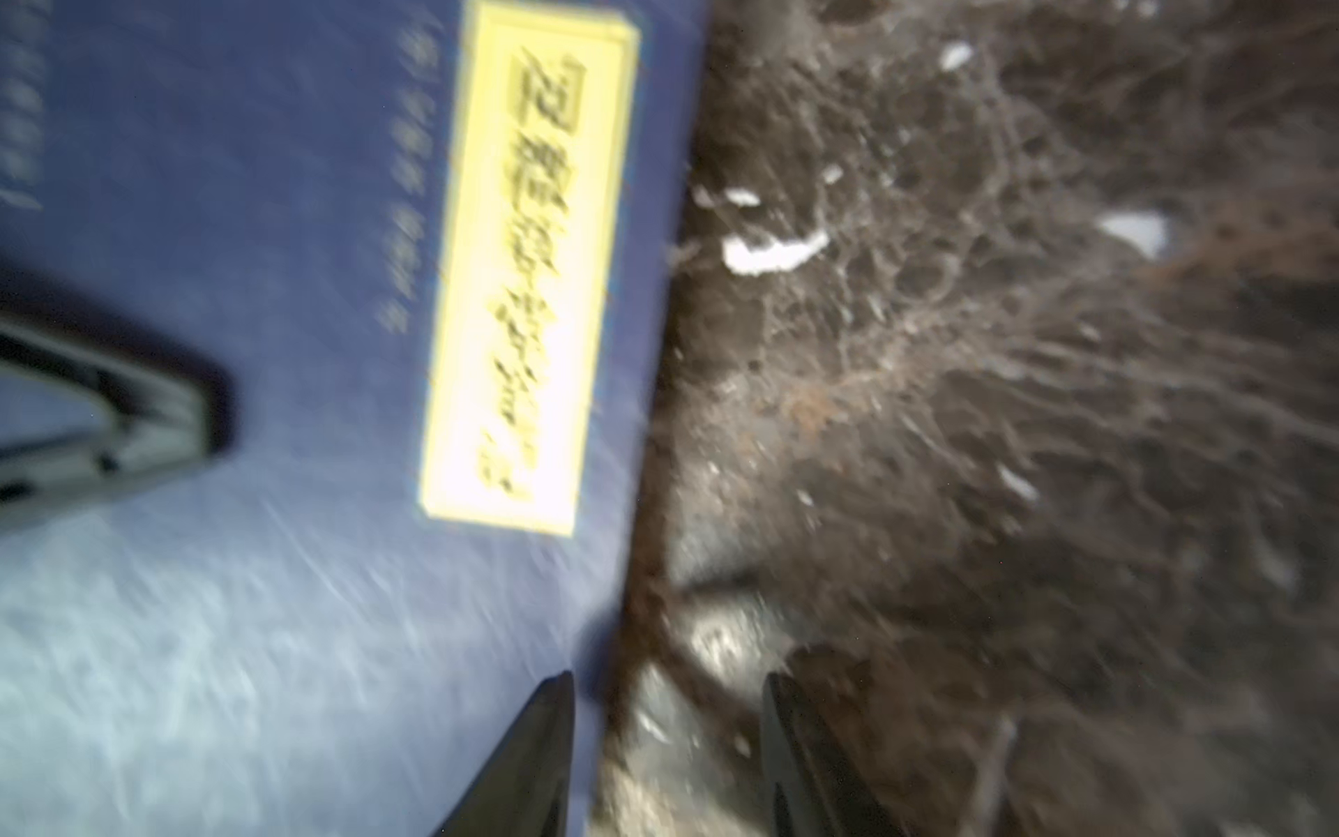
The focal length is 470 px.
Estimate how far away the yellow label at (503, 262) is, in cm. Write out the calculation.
True size ≈ 3.0 cm
Endpoints: (443, 255), (607, 275)
Size in the image = √((607 - 443)² + (275 - 255)²) = 165 px
Distance from the camera = focal length × true size / size in the image = 470 × 3.0 / 165 = 8.5 cm
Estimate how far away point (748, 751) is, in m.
0.101
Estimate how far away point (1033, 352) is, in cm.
7.9
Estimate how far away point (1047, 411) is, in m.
0.078
